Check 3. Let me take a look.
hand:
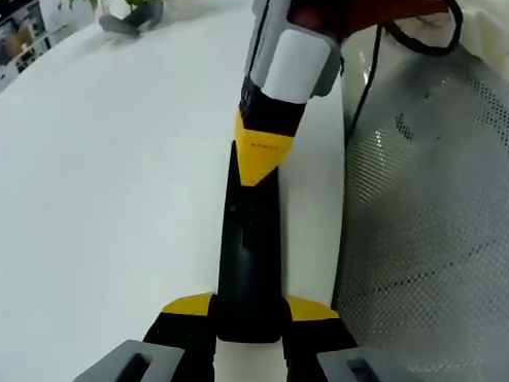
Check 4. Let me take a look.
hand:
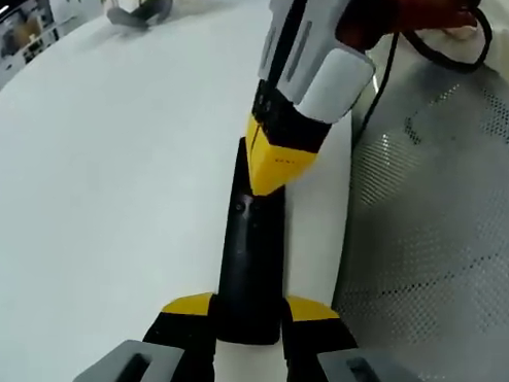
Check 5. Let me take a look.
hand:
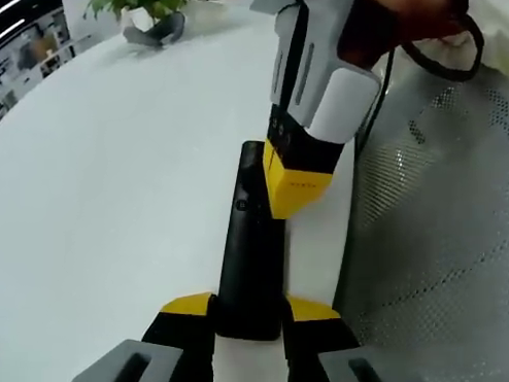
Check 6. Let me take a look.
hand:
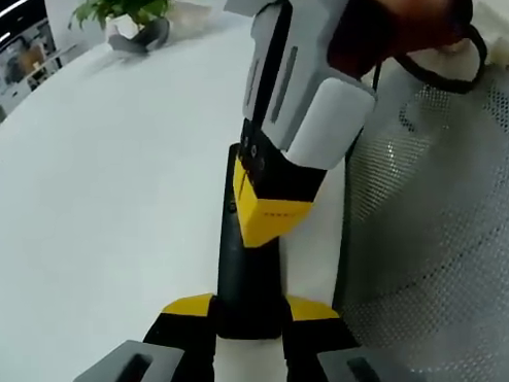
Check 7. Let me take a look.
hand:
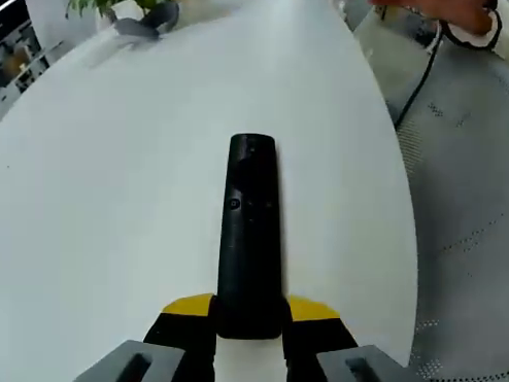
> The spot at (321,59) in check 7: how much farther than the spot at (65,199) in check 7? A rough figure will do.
about 122 mm
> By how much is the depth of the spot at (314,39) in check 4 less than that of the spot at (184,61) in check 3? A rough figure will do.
218 mm
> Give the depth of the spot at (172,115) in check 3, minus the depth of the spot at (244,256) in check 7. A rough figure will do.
90 mm
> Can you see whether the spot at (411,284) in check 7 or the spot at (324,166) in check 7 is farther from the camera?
the spot at (324,166) in check 7
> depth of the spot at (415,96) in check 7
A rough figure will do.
about 196 mm
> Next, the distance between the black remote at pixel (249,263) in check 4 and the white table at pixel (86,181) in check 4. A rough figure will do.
about 166 mm
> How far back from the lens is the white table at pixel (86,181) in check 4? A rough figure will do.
about 161 mm
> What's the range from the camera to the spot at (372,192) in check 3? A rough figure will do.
about 174 mm
